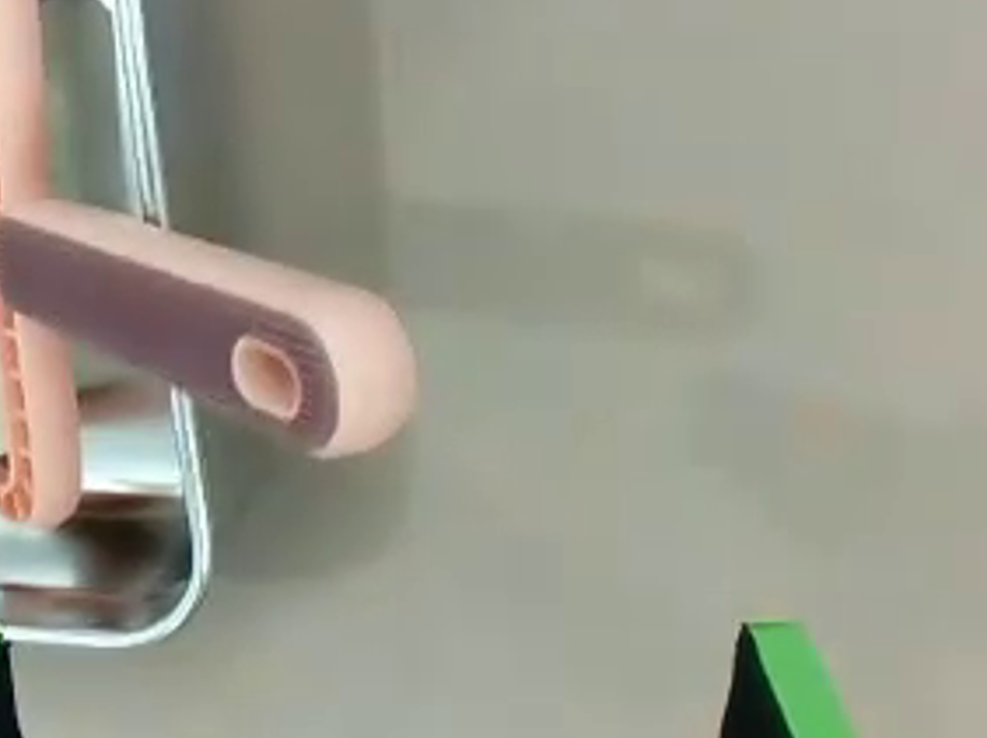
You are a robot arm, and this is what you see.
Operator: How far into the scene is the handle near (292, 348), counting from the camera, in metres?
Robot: About 0.178 m from the camera.
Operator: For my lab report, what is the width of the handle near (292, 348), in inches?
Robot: 0.9 in, roughly.
